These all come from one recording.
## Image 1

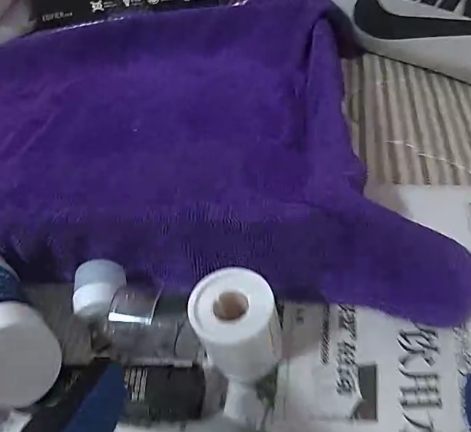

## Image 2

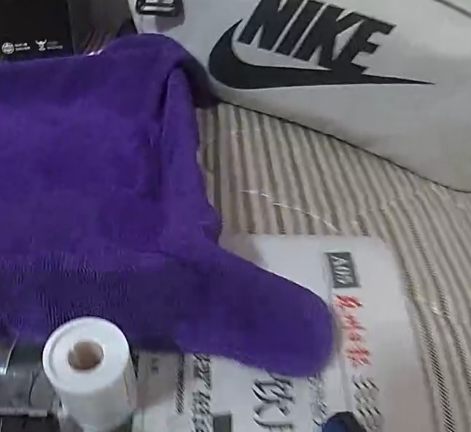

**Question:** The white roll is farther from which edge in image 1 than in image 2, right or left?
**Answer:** left

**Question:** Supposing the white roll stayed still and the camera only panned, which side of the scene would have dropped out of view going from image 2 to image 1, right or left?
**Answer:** right

